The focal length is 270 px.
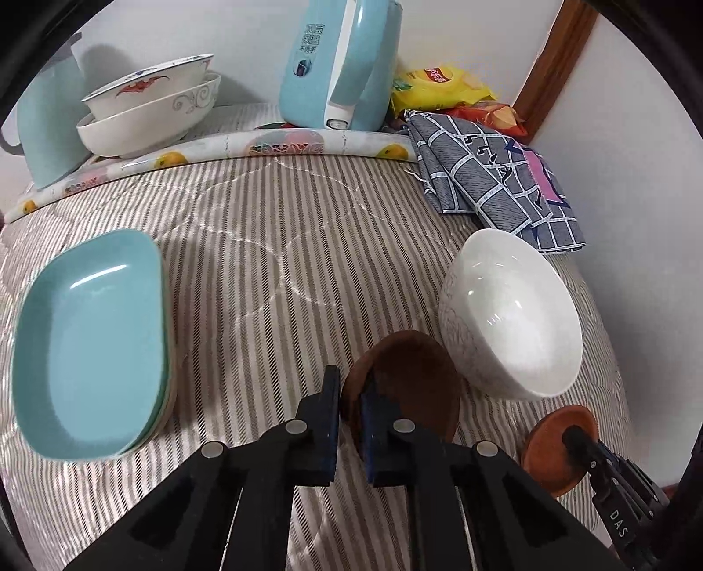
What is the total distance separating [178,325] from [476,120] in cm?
43.5

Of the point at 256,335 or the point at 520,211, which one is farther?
the point at 520,211

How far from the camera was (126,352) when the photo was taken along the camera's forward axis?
4.75 inches

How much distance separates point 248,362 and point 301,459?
9.5 centimetres

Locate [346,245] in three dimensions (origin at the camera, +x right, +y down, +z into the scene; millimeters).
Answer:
(-1, -47, 208)

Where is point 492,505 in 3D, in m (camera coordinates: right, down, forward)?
(0.033, 0.046, 0.042)

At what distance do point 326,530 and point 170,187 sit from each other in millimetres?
302

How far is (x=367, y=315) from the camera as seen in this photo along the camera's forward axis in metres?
0.181

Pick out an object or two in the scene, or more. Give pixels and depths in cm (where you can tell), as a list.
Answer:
- light blue kettle (338, 61)
- stacked teal dishes (88, 343)
- dark brown saucer (408, 382): 13.1 cm

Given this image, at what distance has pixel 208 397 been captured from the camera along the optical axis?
0.440ft

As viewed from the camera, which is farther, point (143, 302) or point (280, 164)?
point (280, 164)

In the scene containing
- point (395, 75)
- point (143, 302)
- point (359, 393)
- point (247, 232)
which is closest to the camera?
point (359, 393)

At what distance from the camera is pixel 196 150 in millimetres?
208

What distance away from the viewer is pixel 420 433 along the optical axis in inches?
2.87

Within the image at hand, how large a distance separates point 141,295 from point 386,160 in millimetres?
285

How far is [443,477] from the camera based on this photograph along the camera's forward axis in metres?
0.054

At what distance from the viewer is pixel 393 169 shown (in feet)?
0.916

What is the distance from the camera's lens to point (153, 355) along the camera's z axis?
0.341 feet
